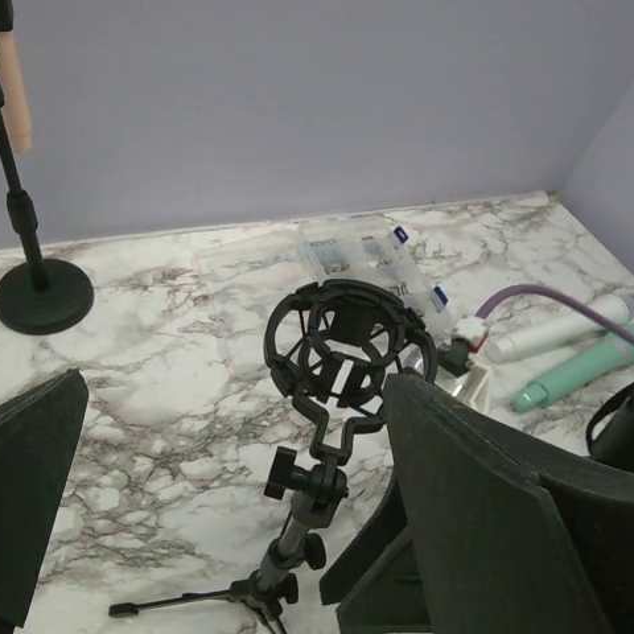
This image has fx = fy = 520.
Relative to my fingertips, how far to the side is the white tube near column 16, row 115? Reply in plain English.
Answer: Just about 0.214 meters left.
If the hand keeps moving straight where it points, how far until the fingertips are level with the white tube near column 16, row 115? Reply in plain English.
Answer: 0.362 meters.
